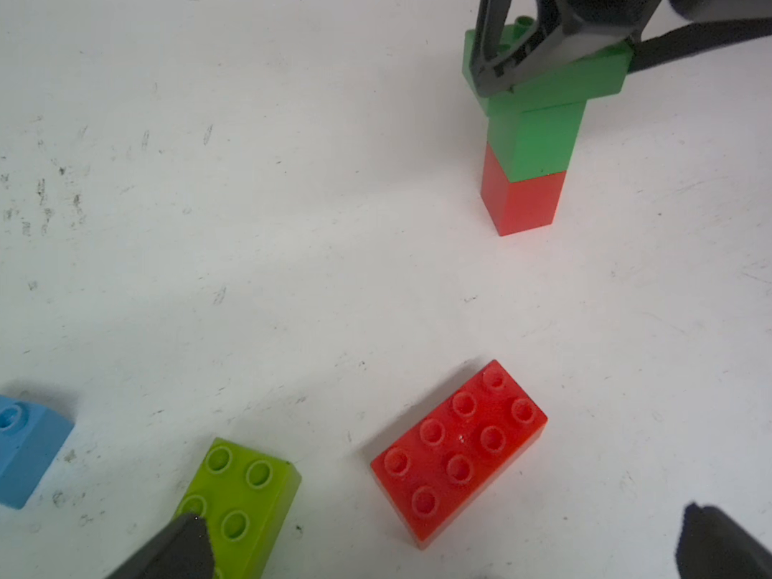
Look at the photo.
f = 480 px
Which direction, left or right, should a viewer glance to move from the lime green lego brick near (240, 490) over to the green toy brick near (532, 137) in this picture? right
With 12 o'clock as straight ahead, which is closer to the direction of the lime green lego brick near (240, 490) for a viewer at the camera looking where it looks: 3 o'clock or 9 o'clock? 9 o'clock
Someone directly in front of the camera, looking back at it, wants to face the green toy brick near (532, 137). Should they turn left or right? left
